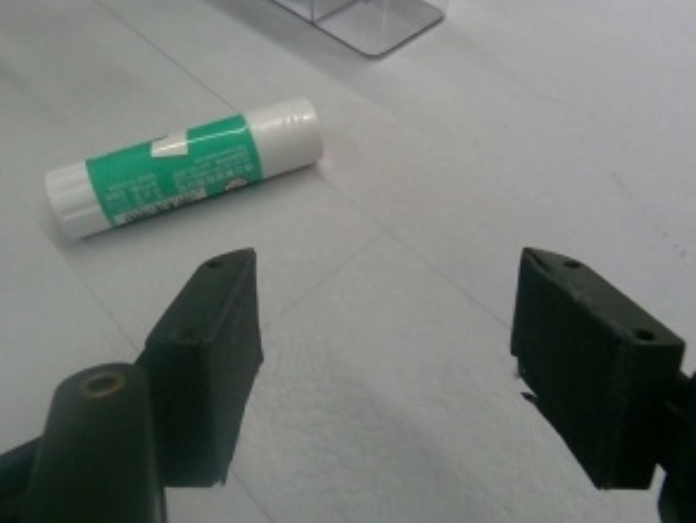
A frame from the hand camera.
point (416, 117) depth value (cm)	22
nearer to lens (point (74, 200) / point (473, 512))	point (473, 512)
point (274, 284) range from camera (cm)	18
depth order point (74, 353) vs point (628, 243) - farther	point (628, 243)
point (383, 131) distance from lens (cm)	22
